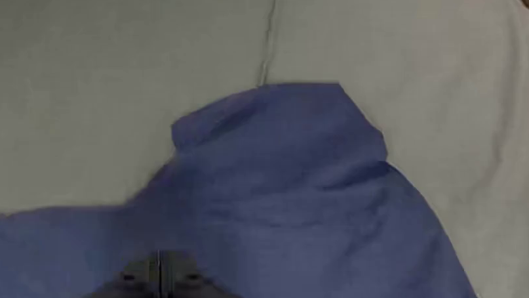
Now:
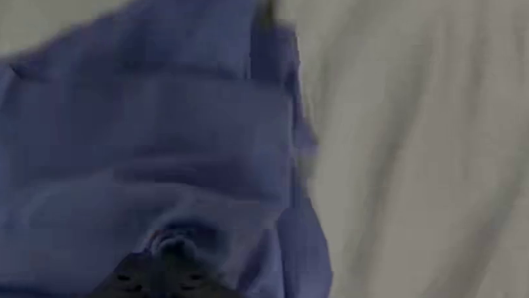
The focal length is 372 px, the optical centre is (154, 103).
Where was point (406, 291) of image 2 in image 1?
out of view
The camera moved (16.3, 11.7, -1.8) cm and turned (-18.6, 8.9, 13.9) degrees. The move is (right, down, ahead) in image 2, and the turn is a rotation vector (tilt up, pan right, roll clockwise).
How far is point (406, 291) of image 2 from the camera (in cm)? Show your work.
In image 1: out of view, so can't triangulate
Depth ≈ 13.7 cm
